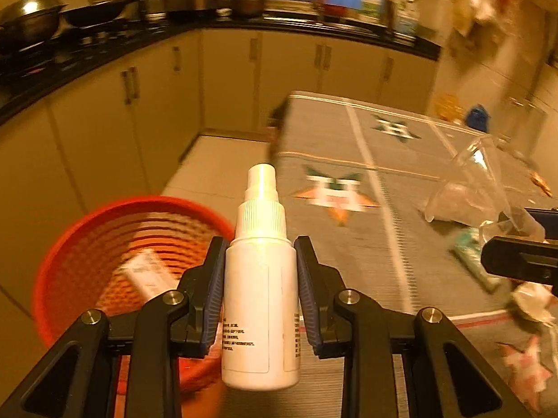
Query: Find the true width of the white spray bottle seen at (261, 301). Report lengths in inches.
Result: 1.1 in wide.
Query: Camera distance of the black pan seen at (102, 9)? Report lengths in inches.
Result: 33.4 in, roughly.
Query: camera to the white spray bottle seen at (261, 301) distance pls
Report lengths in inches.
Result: Around 3.5 in.
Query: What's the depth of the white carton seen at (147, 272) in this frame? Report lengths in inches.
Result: 10.9 in, roughly.
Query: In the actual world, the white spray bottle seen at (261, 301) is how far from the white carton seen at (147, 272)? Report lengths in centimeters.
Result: Roughly 23.6 cm in a straight line.
